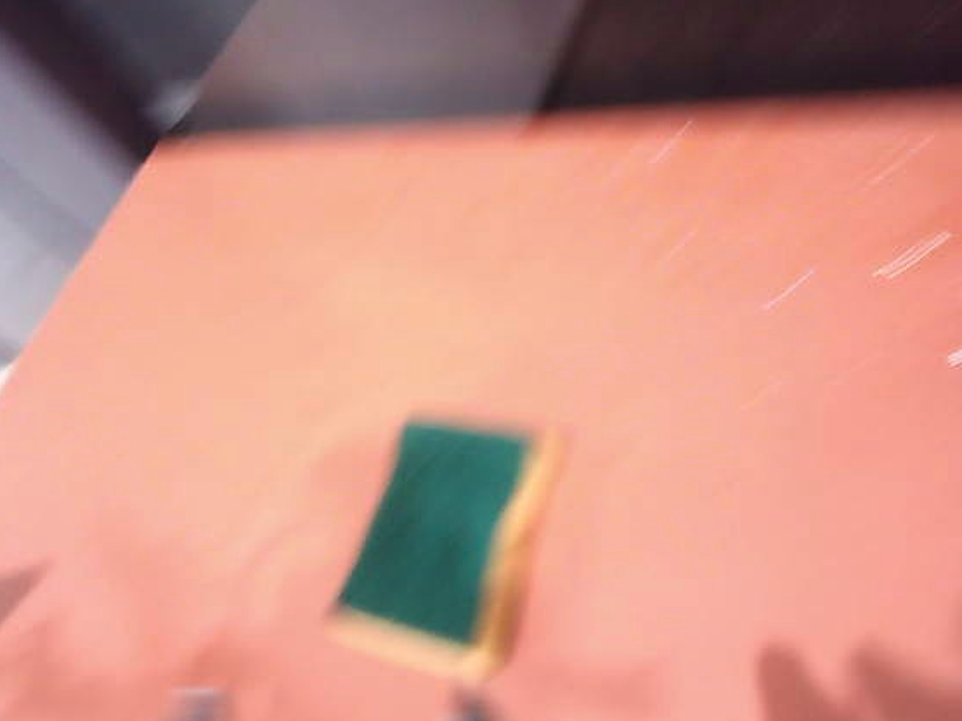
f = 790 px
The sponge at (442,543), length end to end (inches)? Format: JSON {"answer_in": 4.3}
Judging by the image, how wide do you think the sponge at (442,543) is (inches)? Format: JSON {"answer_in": 2.7}
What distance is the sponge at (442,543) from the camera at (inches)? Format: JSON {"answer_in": 13.1}
